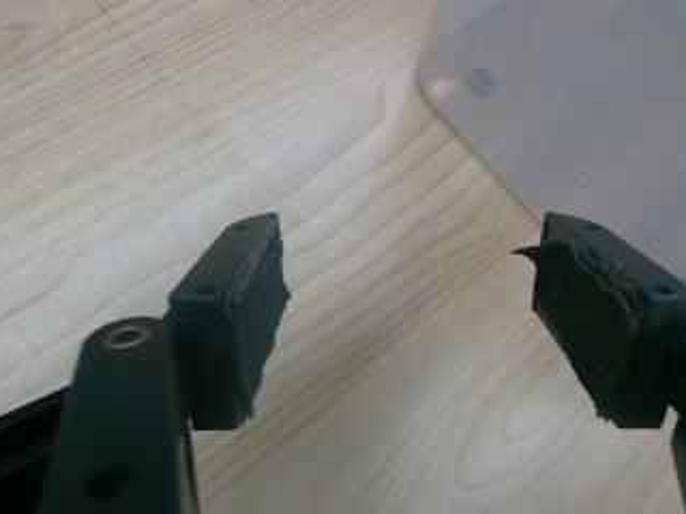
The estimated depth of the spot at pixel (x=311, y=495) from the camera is 13.9 cm.
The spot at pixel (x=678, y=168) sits 18.9 cm from the camera.
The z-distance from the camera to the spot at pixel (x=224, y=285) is 8.1 cm.
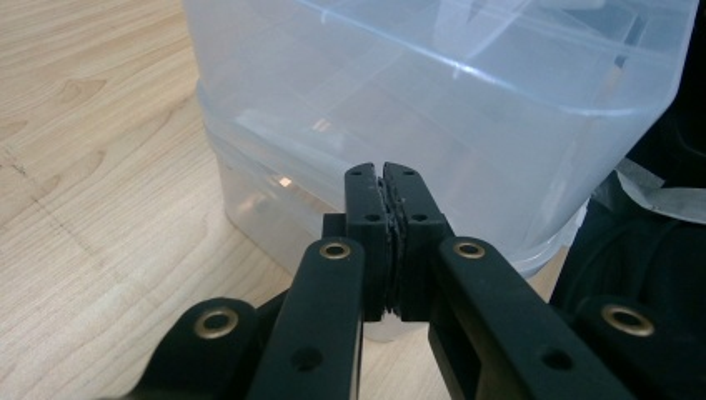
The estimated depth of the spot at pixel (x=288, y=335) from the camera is 5.5 cm.
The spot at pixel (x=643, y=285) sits 30.9 cm from the camera.
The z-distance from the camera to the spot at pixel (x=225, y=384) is 4.9 cm.
